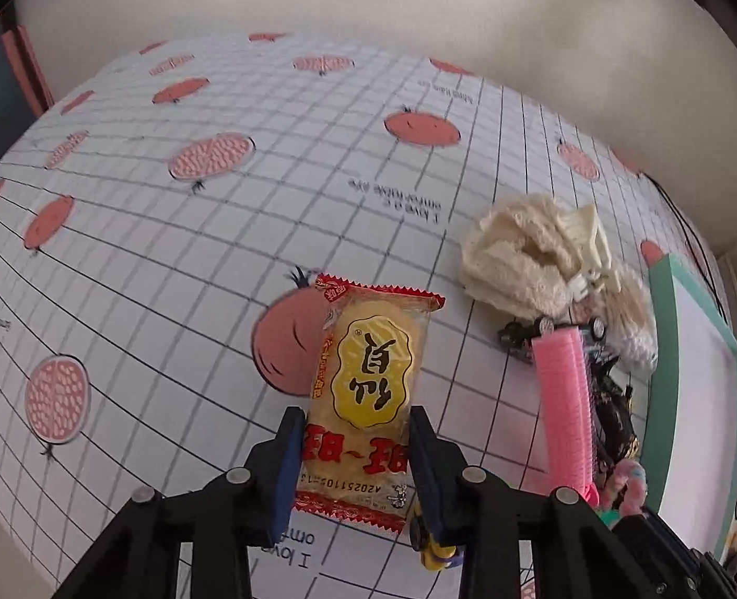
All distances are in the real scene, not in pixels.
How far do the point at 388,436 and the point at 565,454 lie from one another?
9.0cm

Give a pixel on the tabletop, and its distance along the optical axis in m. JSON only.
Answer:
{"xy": [171, 267], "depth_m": 0.173}

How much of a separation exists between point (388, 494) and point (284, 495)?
0.147 ft

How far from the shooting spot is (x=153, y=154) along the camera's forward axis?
0.22 metres

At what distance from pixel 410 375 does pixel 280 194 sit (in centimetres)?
15.6

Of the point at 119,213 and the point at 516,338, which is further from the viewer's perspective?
the point at 119,213

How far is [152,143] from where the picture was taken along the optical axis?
229mm

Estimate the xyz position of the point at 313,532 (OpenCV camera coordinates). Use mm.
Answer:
(-25, 109, 120)

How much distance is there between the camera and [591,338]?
0.497 ft

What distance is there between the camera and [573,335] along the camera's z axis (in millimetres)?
126

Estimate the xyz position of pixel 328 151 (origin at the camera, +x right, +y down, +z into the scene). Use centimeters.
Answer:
(-3.0, -11.8, 23.3)

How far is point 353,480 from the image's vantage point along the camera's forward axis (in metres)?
0.10

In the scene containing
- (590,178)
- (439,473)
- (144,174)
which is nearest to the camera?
(439,473)

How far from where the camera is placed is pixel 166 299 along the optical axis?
163 millimetres

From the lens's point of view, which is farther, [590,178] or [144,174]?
[590,178]

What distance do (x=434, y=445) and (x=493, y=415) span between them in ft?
0.28

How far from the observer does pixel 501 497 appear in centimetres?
6.4

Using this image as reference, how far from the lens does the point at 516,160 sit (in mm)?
265
